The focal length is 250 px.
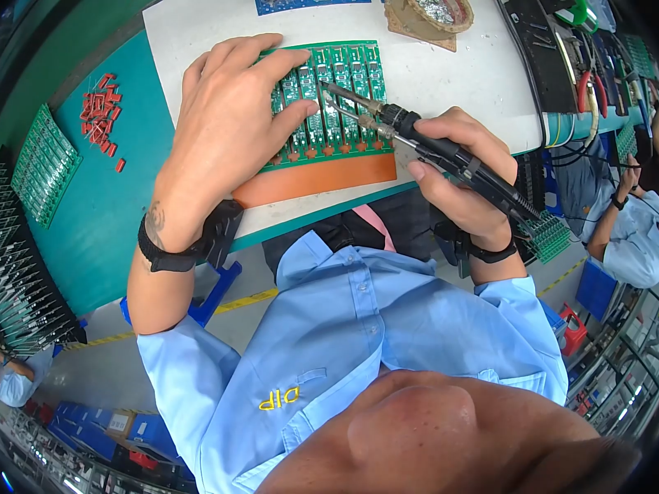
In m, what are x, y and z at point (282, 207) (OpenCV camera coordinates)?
(-0.049, -0.041, 0.260)

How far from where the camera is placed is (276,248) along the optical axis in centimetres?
48.9

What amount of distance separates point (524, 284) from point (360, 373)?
288 mm

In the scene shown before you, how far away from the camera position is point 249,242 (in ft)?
0.91

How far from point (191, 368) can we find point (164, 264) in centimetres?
12.8

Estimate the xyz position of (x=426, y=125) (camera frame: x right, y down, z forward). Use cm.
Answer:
(7.0, -8.5, 15.5)

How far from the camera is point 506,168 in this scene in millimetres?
151

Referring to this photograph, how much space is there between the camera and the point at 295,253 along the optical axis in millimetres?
470

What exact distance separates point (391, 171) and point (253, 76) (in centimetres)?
17.1

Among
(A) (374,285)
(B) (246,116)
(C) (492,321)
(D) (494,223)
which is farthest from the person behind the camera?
(A) (374,285)

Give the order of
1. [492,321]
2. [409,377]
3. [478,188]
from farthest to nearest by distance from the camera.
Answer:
[492,321] > [478,188] > [409,377]

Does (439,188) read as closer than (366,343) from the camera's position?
Yes

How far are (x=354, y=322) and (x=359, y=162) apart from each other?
21.1 centimetres

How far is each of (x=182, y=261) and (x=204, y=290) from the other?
97.7cm

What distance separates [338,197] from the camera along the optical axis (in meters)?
0.26

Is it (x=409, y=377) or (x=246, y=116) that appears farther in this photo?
(x=246, y=116)

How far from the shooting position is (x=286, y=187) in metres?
0.25

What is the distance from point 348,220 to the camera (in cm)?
53.0

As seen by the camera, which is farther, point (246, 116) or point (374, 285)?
point (374, 285)

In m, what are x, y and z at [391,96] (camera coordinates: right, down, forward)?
(0.067, -0.156, 0.225)

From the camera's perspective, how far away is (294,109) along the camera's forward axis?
0.19 m

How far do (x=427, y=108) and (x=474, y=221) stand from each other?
13.7 centimetres

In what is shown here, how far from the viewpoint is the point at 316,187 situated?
258mm
